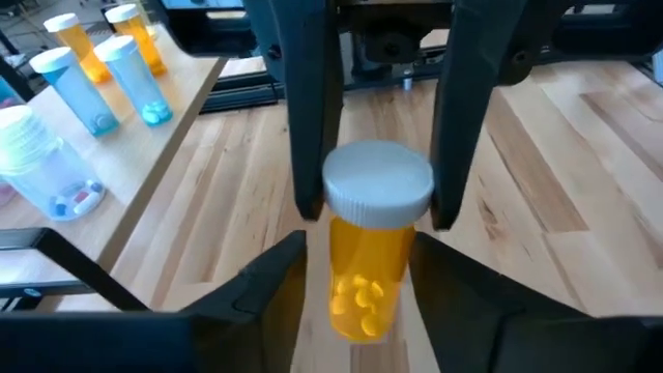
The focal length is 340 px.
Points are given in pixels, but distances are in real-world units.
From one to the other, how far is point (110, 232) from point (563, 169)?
0.41 metres

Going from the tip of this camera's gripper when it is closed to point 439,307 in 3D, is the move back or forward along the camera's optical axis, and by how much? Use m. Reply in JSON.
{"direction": "back", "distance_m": 0.027}

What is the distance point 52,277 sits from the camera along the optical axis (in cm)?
16.9

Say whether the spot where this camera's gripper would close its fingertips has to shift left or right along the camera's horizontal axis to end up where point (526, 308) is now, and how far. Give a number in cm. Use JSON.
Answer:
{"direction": "right", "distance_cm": 2.5}

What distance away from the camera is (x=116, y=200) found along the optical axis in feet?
0.67

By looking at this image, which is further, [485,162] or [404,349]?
[485,162]

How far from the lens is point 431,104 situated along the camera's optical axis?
0.48 meters

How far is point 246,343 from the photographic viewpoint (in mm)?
49

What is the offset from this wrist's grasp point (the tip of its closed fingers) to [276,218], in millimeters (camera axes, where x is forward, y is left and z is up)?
(262, 74, -13)

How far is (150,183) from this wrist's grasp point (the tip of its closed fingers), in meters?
0.17

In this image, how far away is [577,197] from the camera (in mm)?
327

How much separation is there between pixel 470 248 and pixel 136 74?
0.31 meters

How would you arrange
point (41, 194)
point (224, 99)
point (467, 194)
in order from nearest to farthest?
point (41, 194)
point (467, 194)
point (224, 99)

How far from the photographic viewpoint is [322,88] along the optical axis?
9.4 cm

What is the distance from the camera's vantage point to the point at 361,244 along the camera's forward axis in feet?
0.31

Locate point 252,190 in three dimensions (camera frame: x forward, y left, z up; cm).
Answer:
(41.1, 10.0, -0.1)

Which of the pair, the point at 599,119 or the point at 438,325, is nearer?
the point at 438,325

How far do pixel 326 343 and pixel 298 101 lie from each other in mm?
227

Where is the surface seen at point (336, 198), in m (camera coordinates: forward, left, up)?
(0.092, -0.001, -0.002)

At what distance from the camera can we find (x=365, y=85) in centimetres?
51.9

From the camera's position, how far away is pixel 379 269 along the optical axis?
99 millimetres

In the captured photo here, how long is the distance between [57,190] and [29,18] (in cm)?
532.4

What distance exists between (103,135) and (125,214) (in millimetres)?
111

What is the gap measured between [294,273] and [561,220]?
322mm

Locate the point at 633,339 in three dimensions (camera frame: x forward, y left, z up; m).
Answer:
(0.036, -0.033, -0.016)

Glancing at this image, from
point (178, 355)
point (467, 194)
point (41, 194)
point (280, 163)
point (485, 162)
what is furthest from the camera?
point (280, 163)

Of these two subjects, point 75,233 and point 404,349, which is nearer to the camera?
point 75,233
